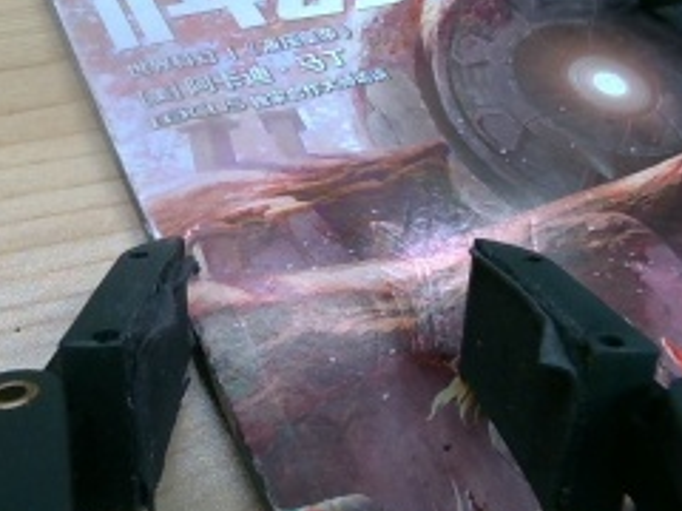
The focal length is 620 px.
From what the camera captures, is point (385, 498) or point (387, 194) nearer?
point (385, 498)

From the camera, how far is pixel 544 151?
0.146 m

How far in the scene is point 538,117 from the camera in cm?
15.2

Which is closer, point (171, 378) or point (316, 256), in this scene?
point (171, 378)

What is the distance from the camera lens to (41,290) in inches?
4.23

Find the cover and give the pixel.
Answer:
(348, 211)

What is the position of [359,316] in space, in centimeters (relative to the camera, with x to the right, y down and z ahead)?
(0.3, 1.1, 11.4)

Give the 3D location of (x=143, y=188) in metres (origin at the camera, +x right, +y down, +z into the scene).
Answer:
(-0.040, -0.013, 0.120)

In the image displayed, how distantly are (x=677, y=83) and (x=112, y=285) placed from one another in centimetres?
15.2

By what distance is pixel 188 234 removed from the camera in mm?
116

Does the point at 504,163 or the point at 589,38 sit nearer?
the point at 504,163

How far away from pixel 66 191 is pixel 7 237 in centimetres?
1.6

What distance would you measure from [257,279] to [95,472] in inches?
2.10

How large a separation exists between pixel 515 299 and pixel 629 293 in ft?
0.184

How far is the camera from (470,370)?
9.8cm

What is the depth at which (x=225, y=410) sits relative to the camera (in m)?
0.101

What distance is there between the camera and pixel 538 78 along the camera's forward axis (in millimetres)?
160

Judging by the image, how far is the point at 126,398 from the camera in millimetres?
64
